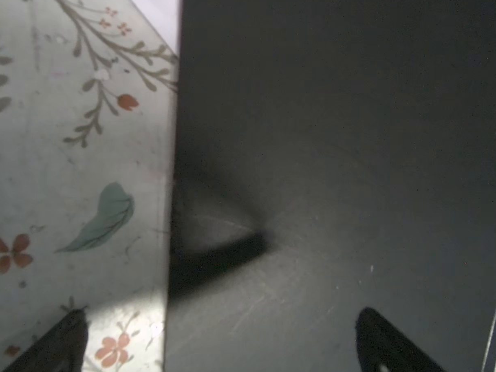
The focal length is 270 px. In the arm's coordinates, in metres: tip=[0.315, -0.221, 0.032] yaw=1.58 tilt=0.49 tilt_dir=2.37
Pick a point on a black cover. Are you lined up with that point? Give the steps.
Black cover: pixel (358, 114)
Spot straight below the gripper: (203, 299)
Error right in the image ≈ 0.071 m
Error up in the image ≈ 0.069 m
Image right, in the arm's axes = (cos(yaw), sin(yaw)) = (cos(1.58), sin(1.58)) = (-0.009, 1.000)
Image up, in the arm's axes = (-sin(yaw), cos(yaw)) = (-1.000, -0.009)
Move = error right × image right + error up × image up = 0.071 × (-0.009, 1.000) + 0.069 × (-1.000, -0.009) = (-0.070, 0.070) m
New position = tip + move = (0.315, -0.221) + (-0.070, 0.070) = (0.245, -0.151) m
Distance to move = √((-0.070)² + 0.070²) = 0.099 m
Lined up (within 0.02 m)? 0.099 ≥ 0.02, so no
